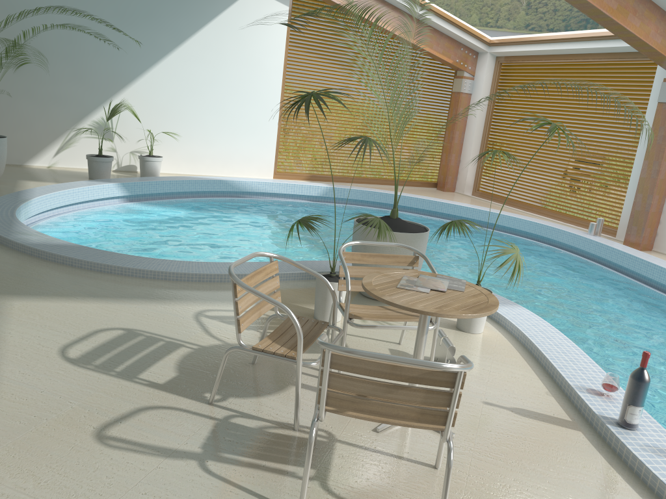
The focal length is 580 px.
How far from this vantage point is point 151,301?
4318 mm

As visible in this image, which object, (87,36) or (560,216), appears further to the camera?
(560,216)

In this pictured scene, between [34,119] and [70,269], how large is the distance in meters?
5.88

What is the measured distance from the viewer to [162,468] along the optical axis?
245cm

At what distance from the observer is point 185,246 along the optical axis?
6909 millimetres

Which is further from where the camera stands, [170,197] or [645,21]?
[170,197]

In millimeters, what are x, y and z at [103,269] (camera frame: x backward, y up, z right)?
(-4829, -172, -1919)

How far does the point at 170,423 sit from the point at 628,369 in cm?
384

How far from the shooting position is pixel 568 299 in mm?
6664

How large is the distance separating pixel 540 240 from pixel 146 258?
7.07m

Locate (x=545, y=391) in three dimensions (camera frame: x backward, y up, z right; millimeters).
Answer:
(-3627, -894, 1335)

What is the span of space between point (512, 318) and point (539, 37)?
26.1 ft

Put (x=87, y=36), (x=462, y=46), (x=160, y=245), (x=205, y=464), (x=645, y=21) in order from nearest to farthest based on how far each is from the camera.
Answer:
(x=205, y=464), (x=160, y=245), (x=645, y=21), (x=87, y=36), (x=462, y=46)

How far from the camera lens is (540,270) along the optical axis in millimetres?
7870

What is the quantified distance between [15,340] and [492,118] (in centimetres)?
1106

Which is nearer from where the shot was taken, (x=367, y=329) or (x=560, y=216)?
(x=367, y=329)

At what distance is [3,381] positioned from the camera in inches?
118

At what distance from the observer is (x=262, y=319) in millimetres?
4243

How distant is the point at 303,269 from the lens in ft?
10.9

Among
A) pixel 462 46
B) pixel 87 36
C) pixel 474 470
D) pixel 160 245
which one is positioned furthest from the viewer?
pixel 462 46

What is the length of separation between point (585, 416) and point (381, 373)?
1.81m

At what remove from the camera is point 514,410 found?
131 inches

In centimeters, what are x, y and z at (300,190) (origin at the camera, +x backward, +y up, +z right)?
(-1096, 113, -62)
